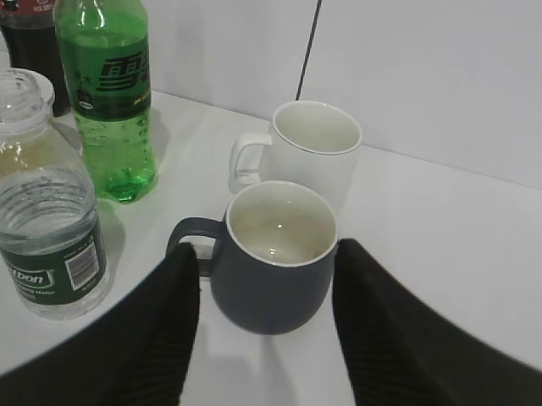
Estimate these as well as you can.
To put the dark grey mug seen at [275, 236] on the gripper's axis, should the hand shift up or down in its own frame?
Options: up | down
down

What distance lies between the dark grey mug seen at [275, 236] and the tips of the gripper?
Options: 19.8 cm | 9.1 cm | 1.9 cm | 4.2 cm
19.8 cm

